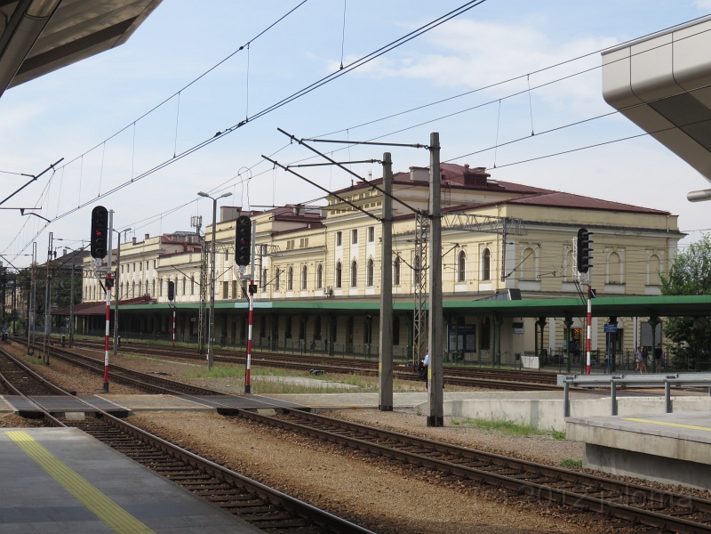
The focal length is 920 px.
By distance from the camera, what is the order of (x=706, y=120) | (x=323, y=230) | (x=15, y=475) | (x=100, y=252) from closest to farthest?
(x=15, y=475) < (x=706, y=120) < (x=100, y=252) < (x=323, y=230)

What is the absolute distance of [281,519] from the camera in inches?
371

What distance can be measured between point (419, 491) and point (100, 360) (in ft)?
125

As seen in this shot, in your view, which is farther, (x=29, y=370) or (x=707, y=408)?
(x=29, y=370)

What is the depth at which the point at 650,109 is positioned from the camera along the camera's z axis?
1420 centimetres

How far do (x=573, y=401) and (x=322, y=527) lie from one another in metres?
12.1

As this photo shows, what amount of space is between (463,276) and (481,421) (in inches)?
1391

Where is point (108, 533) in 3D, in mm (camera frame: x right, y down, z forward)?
(-2143, 2312, 7957)

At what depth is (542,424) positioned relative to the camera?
19984mm

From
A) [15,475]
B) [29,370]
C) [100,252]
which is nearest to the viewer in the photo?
[15,475]

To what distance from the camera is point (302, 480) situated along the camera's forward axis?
39.8 ft

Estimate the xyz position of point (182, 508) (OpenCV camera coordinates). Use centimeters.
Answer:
(-175, 244, 927)

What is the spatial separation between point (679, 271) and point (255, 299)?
122 feet

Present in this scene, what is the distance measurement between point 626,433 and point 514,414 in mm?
9621

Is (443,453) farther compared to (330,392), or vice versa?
(330,392)

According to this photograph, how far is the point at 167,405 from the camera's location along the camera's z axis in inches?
869

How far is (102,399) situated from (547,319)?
3353cm

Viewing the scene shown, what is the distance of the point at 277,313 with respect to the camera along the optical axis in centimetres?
6825

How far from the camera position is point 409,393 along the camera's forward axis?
27766 millimetres

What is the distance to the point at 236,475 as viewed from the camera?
1130 centimetres

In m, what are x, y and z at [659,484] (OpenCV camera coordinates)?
(3.70, 2.65, 11.16)

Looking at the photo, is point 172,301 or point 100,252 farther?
point 172,301

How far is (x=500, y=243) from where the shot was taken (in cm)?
5134
